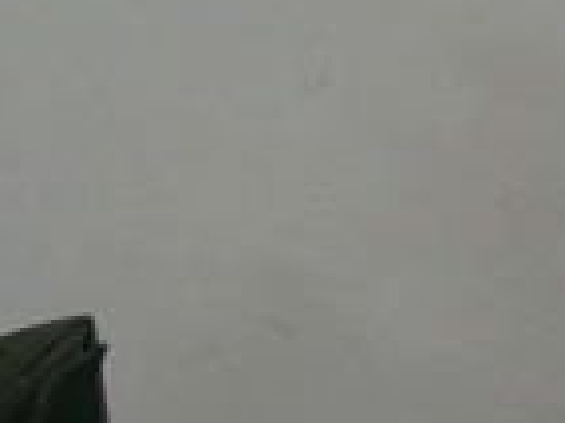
Camera distance of point (x=92, y=207)? -> 20.0 cm
farther from camera: point (x=17, y=152) than point (x=183, y=302)? Write 1 for yes and 0 for no. -> 1
If you measured from the camera, would point (x=179, y=231) or point (x=53, y=421) be closer? -> point (x=53, y=421)
